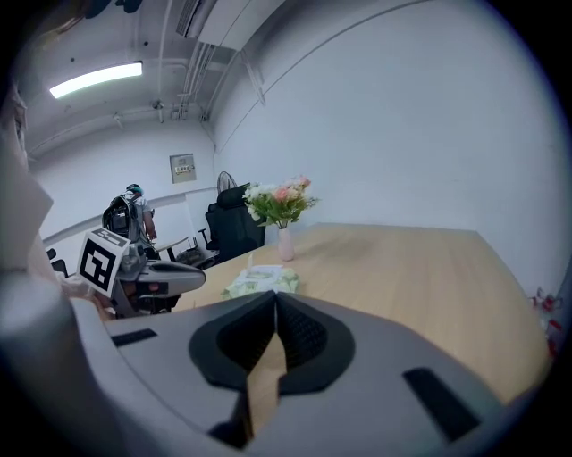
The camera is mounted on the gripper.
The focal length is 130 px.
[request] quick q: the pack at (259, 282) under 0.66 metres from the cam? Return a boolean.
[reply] True
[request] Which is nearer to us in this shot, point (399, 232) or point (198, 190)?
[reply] Point (399, 232).
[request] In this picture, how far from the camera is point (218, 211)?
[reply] 1.106 metres.
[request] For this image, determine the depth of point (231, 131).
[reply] 1.702 metres.
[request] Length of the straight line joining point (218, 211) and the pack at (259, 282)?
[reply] 0.993 metres.
